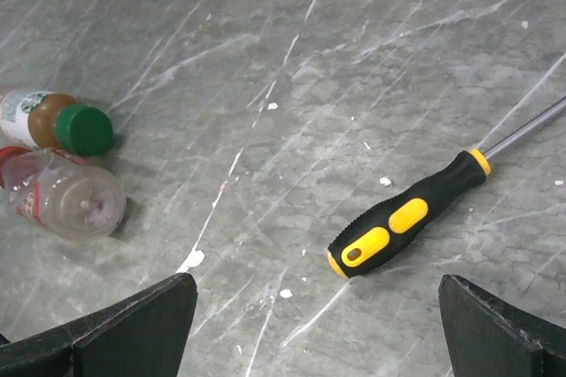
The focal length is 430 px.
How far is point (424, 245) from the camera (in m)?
0.250
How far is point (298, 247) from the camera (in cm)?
28.0
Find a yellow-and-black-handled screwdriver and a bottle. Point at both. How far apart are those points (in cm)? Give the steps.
Yellow-and-black-handled screwdriver: pixel (377, 236), depth ≈ 23.2 cm
Bottle: pixel (64, 192), depth ≈ 29.6 cm
Gap in the image plane ≈ 21.2 cm
Depth gap = 29.6 - 23.2 = 6.4 cm
Distance = √(gap in the image plane² + depth gap²) = √(21.2² + 6.4²) = 22.1 cm
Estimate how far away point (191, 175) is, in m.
0.332
